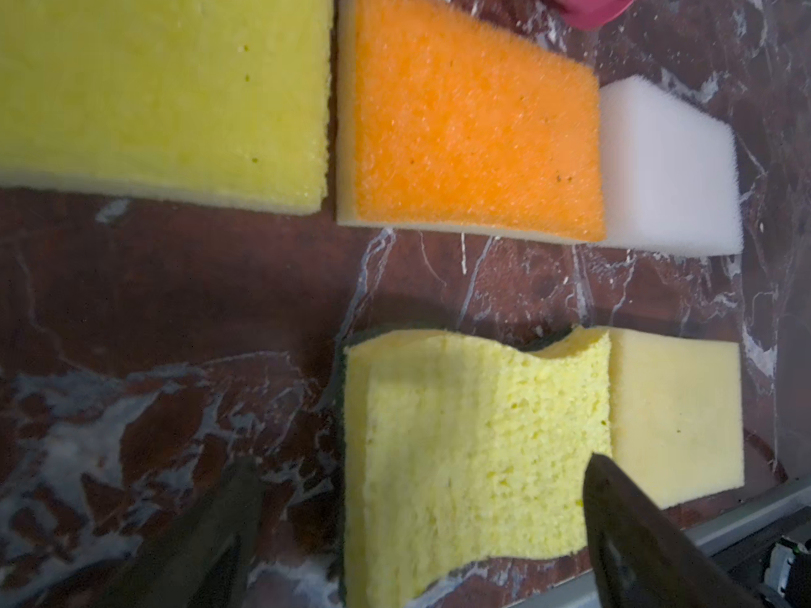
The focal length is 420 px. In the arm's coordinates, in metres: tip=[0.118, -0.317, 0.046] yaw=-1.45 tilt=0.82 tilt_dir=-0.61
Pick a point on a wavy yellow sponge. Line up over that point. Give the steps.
Wavy yellow sponge: pixel (468, 407)
Going straight down, the gripper lands at: (383, 456)
Gap right in the image ≈ 0.028 m
Gap up in the image ≈ 0.008 m
Image right, in the arm's axes = (cos(yaw), sin(yaw)) = (cos(-1.45), sin(-1.45)) = (0.121, -0.993)
Image up, in the arm's axes = (-sin(yaw), cos(yaw)) = (0.993, 0.121)
Move = gap right × image right + gap up × image up = 0.028 × (0.121, -0.993) + 0.008 × (0.993, 0.121) = (0.011, -0.027) m
New position = tip + move = (0.118, -0.317) + (0.011, -0.027) = (0.129, -0.344) m
Distance to move = √(0.011² + (-0.027)²) = 0.029 m
Already lined up (within 0.02 m)? 0.029 ≥ 0.02, so no
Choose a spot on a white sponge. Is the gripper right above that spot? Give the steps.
White sponge: pixel (668, 169)
Going straight down, the gripper lands at: (383, 456)
Gap right in the image ≈ 0.151 m
Gap up in the image ≈ 0.092 m
Image right, in the arm's axes = (cos(yaw), sin(yaw)) = (cos(-1.45), sin(-1.45)) = (0.121, -0.993)
Image up, in the arm's axes = (-sin(yaw), cos(yaw)) = (0.993, 0.121)
Move = gap right × image right + gap up × image up = 0.151 × (0.121, -0.993) + 0.092 × (0.993, 0.121) = (0.110, -0.139) m
New position = tip + move = (0.118, -0.317) + (0.110, -0.139) = (0.228, -0.456) m
Distance to move = √(0.110² + (-0.139)²) = 0.177 m
Lined up (within 0.02 m)? 0.177 ≥ 0.02, so no
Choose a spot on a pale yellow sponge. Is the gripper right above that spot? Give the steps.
Pale yellow sponge: pixel (674, 413)
Going straight down, the gripper lands at: (383, 456)
Gap right in the image ≈ 0.152 m
Gap up in the image ≈ -0.013 m, after correcting for the viewing angle (in raw pixels, the point is above the landing spot)
Image right, in the arm's axes = (cos(yaw), sin(yaw)) = (cos(-1.45), sin(-1.45)) = (0.121, -0.993)
Image up, in the arm's axes = (-sin(yaw), cos(yaw)) = (0.993, 0.121)
Move = gap right × image right + gap up × image up = 0.152 × (0.121, -0.993) + (-0.013) × (0.993, 0.121) = (0.005, -0.153) m
New position = tip + move = (0.118, -0.317) + (0.005, -0.153) = (0.123, -0.470) m
Distance to move = √(0.005² + (-0.153)²) = 0.153 m
Lined up (within 0.02 m)? 0.153 ≥ 0.02, so no
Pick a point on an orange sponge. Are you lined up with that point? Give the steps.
Orange sponge: pixel (468, 110)
Going straight down, the gripper lands at: (383, 456)
Gap right in the image ≈ 0.033 m
Gap up in the image ≈ 0.096 m
Image right, in the arm's axes = (cos(yaw), sin(yaw)) = (cos(-1.45), sin(-1.45)) = (0.121, -0.993)
Image up, in the arm's axes = (-sin(yaw), cos(yaw)) = (0.993, 0.121)
Move = gap right × image right + gap up × image up = 0.033 × (0.121, -0.993) + 0.096 × (0.993, 0.121) = (0.099, -0.021) m
New position = tip + move = (0.118, -0.317) + (0.099, -0.021) = (0.217, -0.338) m
Distance to move = √(0.099² + (-0.021)²) = 0.101 m
Lined up (within 0.02 m)? 0.101 ≥ 0.02, so no
